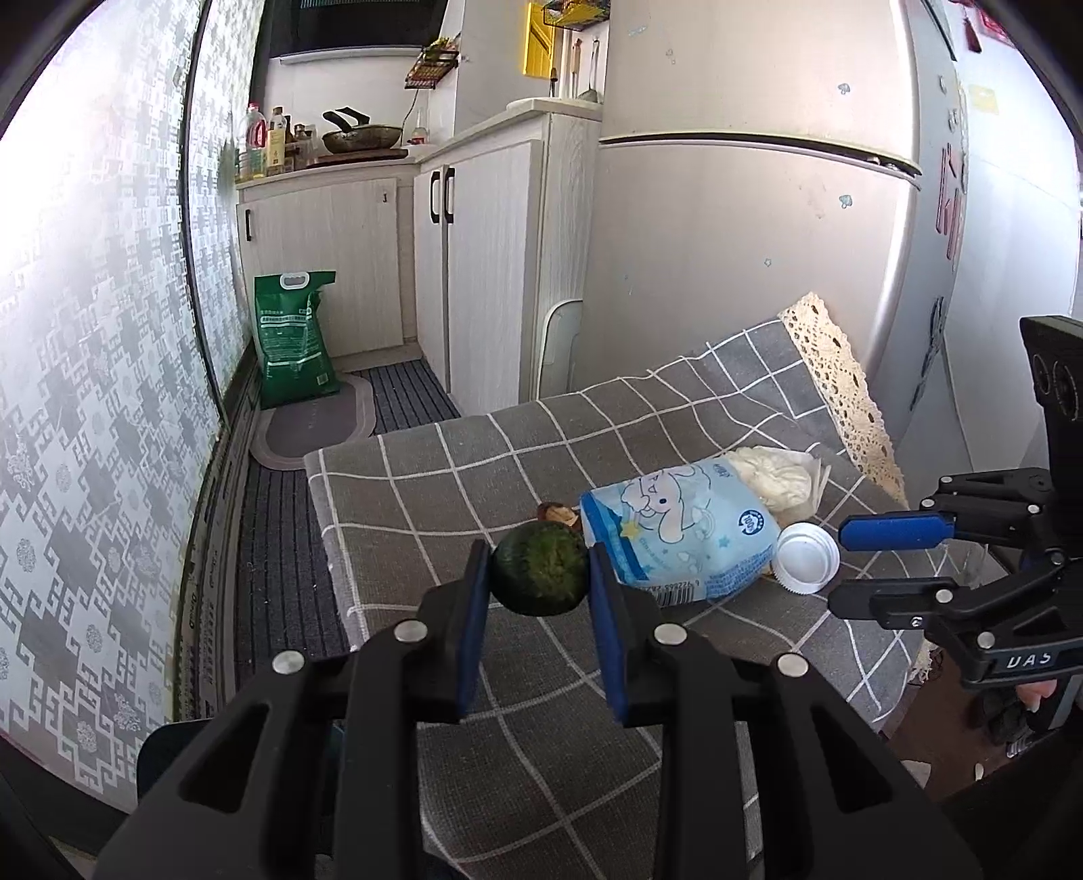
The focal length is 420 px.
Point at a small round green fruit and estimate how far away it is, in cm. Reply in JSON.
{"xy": [539, 569], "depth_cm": 10.8}
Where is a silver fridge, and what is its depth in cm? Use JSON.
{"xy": [744, 237], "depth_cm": 29.8}
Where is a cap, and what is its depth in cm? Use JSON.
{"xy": [805, 559], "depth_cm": 14.5}
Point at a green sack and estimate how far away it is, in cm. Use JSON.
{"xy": [295, 339], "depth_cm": 108.7}
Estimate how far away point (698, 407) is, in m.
0.27
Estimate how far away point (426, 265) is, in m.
1.09
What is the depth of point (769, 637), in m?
0.12
